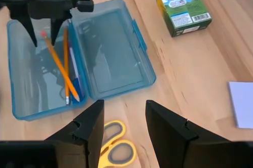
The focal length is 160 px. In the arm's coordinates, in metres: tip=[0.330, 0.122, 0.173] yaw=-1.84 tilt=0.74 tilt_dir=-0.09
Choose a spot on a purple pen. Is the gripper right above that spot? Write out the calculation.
Purple pen: pixel (75, 68)
Spot straight below the gripper: (133, 126)
Error right in the image: about -0.112 m
Error up in the image: about 0.113 m
Image right, in the arm's axes = (cos(yaw), sin(yaw)) = (cos(-1.84), sin(-1.84)) = (-0.266, -0.964)
Image up, in the arm's axes = (-sin(yaw), cos(yaw)) = (0.964, -0.266)
Move = error right * image right + error up * image up = -0.112 * (-0.266, -0.964) + 0.113 * (0.964, -0.266) = (0.139, 0.078) m
New position = tip + move = (0.330, 0.122) + (0.139, 0.078) = (0.469, 0.200) m
Length of the move = sqrt(0.139^2 + 0.078^2) = 0.159 m
Lined up (within 0.02 m)? 0.159 >= 0.02, so no
